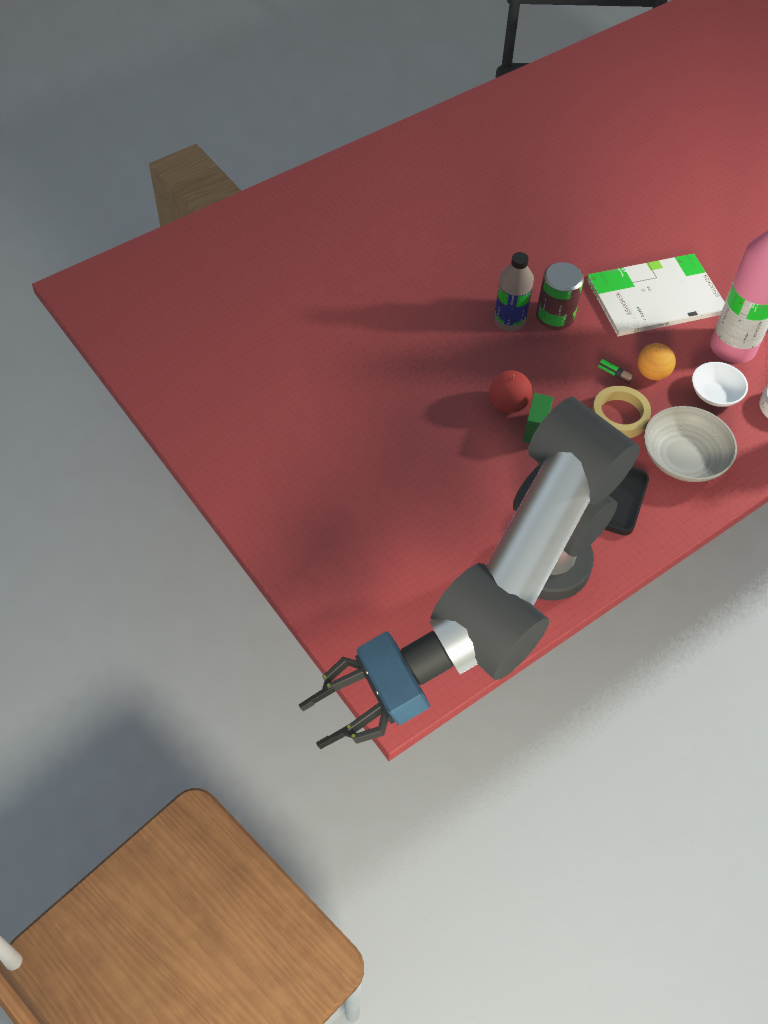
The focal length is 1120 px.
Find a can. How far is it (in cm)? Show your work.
Location: (559, 295)
Opposite edges: (553, 328), (566, 263)
Span in the image = sqrt((566 - 553)^2 + (328 - 263)^2) = 66 px
Actual span ≈ 12.2 cm
Distance from the camera = focal length * actual span / span in the image = 1120 * 12.2 / 66 = 207.0 cm
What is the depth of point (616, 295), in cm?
216.2
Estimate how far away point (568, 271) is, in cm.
205.8
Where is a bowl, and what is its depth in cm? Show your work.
Location: (719, 384)
Opposite edges: (693, 384), (747, 384)
Span in the image = 747 - 693 = 54 px
Actual span ≈ 9.5 cm
Distance from the camera = focal length * actual span / span in the image = 1120 * 9.5 / 54 = 197.0 cm
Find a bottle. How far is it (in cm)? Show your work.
Location: (514, 294)
Opposite edges: (498, 288), (530, 294)
Span in the image = sqrt((530 - 498)^2 + (294 - 288)^2) = 33 px
Actual span ≈ 6.0 cm
Distance from the camera = focal length * actual span / span in the image = 1120 * 6.0 / 33 = 203.6 cm
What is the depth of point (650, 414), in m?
1.985
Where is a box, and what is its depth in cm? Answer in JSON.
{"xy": [537, 414], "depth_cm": 193.2}
